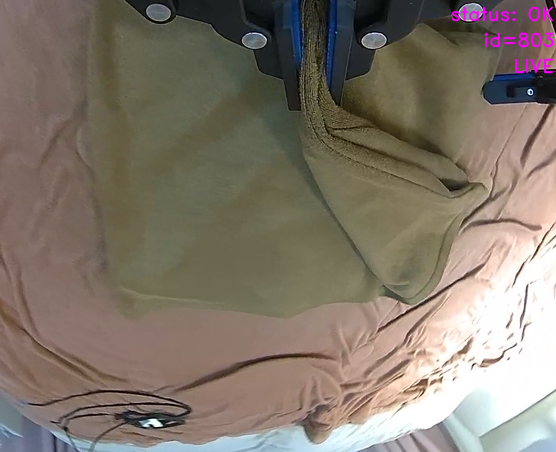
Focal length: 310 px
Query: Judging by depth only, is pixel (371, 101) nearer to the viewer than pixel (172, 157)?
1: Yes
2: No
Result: 1: Yes
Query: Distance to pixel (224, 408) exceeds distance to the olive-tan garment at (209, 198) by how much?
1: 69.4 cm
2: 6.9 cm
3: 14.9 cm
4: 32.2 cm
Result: 4: 32.2 cm
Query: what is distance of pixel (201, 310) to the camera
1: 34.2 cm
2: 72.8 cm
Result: 1: 34.2 cm
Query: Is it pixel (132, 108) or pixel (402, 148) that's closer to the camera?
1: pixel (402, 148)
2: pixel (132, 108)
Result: 1: pixel (402, 148)
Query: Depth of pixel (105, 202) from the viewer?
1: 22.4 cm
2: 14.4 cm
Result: 1: 22.4 cm
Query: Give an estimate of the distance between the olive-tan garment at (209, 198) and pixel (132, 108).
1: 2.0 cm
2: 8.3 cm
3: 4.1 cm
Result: 2: 8.3 cm
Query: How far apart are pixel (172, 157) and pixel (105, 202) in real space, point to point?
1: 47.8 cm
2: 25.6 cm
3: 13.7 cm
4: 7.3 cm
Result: 4: 7.3 cm
